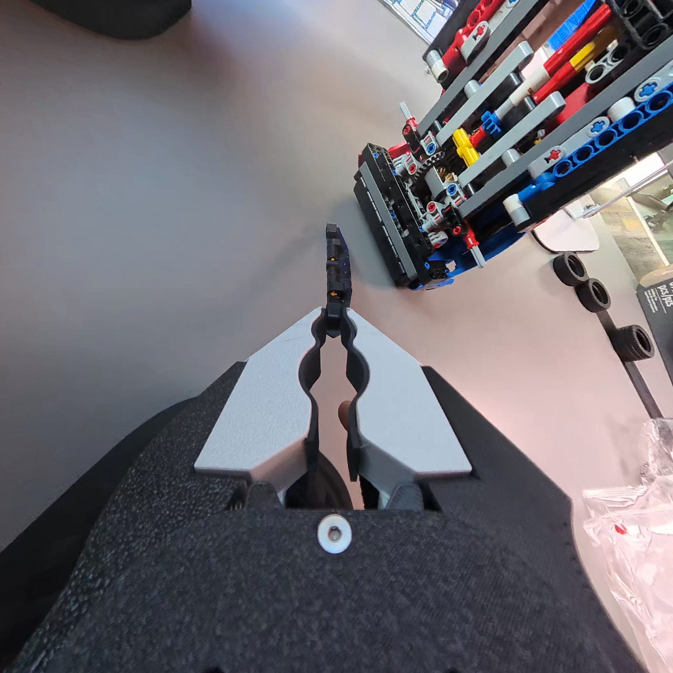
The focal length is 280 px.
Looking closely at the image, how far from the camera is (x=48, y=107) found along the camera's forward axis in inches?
6.61

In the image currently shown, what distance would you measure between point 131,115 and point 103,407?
0.190 metres

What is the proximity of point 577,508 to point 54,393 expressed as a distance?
367 mm

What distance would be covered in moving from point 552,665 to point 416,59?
543 millimetres

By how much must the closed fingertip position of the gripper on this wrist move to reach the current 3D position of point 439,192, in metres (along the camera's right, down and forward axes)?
(0.065, -0.077, 0.027)

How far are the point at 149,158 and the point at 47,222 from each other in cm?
7.2

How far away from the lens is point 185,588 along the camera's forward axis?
43 millimetres

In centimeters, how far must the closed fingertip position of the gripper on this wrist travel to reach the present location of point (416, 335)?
10.0

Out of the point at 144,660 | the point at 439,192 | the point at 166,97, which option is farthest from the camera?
the point at 166,97

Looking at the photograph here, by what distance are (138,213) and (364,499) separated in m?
0.218

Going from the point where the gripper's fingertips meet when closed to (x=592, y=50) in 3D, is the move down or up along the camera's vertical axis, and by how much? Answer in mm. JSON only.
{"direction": "up", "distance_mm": 111}

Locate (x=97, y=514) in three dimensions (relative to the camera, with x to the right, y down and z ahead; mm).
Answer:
(-91, 68, 108)

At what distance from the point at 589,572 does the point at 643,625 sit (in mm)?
38

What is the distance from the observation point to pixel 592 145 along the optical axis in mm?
120

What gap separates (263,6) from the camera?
28.2 centimetres

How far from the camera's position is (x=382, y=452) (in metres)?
0.068

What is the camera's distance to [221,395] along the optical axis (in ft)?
0.272

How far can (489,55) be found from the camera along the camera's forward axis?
0.485ft

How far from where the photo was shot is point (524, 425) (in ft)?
0.801

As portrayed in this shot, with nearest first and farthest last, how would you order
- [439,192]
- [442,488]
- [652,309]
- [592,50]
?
[442,488] < [592,50] < [439,192] < [652,309]

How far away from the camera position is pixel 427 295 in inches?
9.71

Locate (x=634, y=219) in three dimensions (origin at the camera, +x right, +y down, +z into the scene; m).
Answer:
(2.800, -1.102, 2.655)

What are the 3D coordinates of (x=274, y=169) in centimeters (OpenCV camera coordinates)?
(-4.8, -13.1, 22.3)

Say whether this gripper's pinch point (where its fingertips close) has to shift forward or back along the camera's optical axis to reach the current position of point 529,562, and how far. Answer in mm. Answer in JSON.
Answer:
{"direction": "back", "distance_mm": 103}

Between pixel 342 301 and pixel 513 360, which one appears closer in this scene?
pixel 342 301

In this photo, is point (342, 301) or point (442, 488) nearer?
point (442, 488)

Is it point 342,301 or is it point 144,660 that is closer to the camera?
point 144,660
